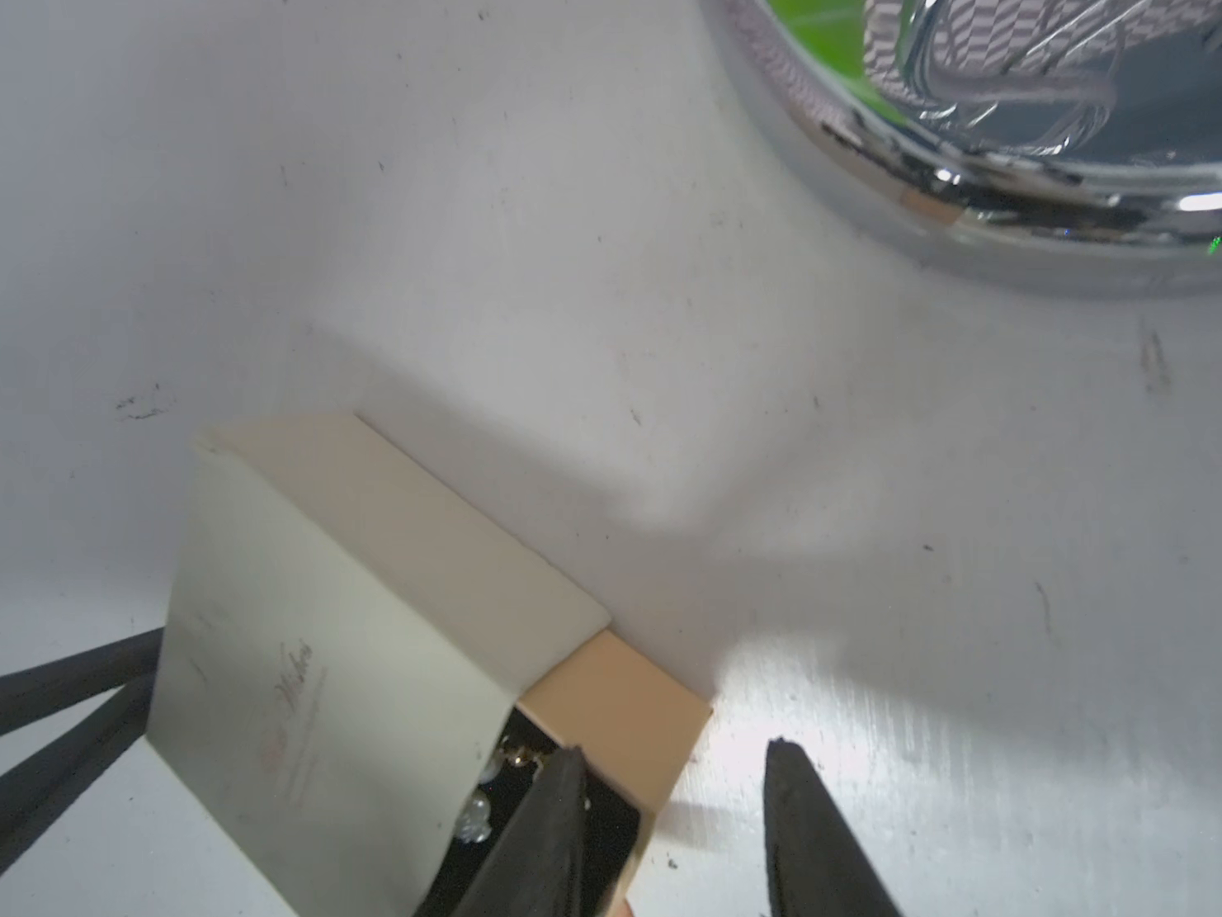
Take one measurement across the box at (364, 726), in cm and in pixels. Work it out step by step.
Actual size ≈ 9.5 cm
Opposite edges: (258, 866), (510, 536)
Apparent size = √((510 − 258)² + (866 − 536)²) = 415 px
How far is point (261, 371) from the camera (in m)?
0.16
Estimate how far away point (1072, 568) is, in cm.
9.1
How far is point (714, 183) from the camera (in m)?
0.11
